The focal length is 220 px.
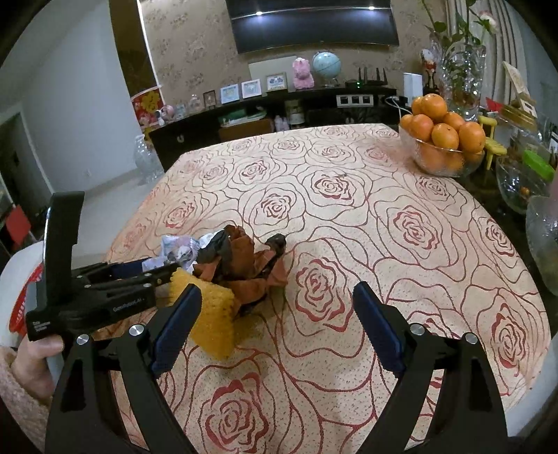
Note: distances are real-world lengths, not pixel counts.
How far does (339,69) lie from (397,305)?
1.446 m

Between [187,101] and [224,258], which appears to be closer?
[224,258]

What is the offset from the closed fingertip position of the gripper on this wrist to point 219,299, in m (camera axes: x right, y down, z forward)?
(-0.042, 0.013, 0.015)

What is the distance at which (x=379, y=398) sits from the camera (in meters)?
0.108

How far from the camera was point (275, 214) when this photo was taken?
11.49 inches

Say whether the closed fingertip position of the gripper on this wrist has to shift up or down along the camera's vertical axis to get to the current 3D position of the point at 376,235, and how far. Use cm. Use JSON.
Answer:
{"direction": "up", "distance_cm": 3.0}

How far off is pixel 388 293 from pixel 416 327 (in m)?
0.118

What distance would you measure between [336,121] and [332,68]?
37.5 centimetres

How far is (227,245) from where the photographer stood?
0.526 feet

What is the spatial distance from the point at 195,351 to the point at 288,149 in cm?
43.7

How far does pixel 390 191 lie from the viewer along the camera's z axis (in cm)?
28.8

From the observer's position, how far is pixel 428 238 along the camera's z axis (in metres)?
0.209

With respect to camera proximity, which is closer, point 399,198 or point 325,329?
point 325,329

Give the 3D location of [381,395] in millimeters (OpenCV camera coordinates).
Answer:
(77, 121, 109)

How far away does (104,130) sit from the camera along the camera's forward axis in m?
1.542

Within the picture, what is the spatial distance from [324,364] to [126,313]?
6.09 inches

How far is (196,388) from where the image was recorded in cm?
13.7

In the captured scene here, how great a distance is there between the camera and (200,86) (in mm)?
1388

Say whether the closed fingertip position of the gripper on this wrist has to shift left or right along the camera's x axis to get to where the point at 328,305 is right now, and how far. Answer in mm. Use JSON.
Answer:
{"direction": "right", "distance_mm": 45}

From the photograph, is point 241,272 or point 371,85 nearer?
point 241,272

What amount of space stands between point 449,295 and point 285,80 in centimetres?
136.1

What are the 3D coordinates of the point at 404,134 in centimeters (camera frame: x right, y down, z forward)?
(23.4, -17.5, 31.9)

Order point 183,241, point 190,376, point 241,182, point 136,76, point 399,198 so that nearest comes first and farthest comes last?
1. point 190,376
2. point 183,241
3. point 399,198
4. point 241,182
5. point 136,76

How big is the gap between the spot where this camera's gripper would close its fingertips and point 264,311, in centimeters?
7.1

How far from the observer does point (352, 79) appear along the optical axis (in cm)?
130.4

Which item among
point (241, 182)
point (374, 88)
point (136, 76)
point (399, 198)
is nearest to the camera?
point (399, 198)

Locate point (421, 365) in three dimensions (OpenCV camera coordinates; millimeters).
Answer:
(48, 45, 49)
